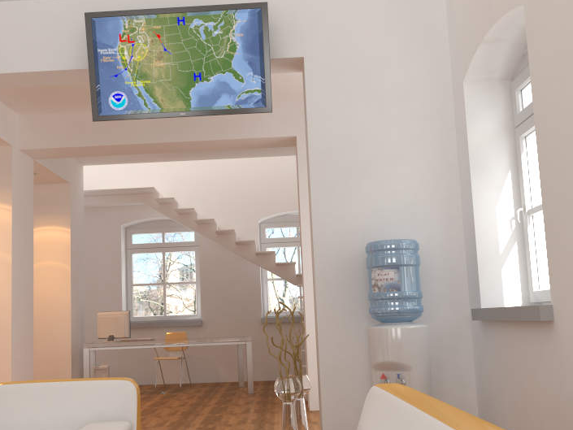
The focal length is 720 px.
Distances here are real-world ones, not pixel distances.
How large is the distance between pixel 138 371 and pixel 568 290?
9084 millimetres

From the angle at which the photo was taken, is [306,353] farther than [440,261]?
Yes

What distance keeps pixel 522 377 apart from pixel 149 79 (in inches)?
132

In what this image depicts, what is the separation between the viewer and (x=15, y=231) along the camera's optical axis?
779cm

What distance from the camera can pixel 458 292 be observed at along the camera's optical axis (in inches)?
213

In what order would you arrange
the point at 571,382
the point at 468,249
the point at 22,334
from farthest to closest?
the point at 22,334 → the point at 468,249 → the point at 571,382

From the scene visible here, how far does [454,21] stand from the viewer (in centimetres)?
547

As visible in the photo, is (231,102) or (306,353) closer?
(231,102)

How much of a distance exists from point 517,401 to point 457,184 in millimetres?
1754

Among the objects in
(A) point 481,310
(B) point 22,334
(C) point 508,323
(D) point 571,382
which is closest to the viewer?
(D) point 571,382

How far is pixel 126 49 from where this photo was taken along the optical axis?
544 centimetres

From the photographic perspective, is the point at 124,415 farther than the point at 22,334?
No

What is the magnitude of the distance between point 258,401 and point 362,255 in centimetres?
384

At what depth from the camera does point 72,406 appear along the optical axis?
163 inches

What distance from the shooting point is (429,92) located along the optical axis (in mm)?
5615

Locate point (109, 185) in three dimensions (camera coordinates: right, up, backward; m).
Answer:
(-2.98, 0.49, -11.98)

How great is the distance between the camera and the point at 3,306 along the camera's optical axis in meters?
7.57

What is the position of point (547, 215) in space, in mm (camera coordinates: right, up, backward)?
(1338, -5, -3798)

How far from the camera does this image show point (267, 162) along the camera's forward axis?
39.6 ft

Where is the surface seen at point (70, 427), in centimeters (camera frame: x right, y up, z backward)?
(-125, -123, -407)

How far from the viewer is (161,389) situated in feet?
34.7

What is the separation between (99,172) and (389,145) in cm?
757

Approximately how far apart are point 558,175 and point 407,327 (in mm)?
1675
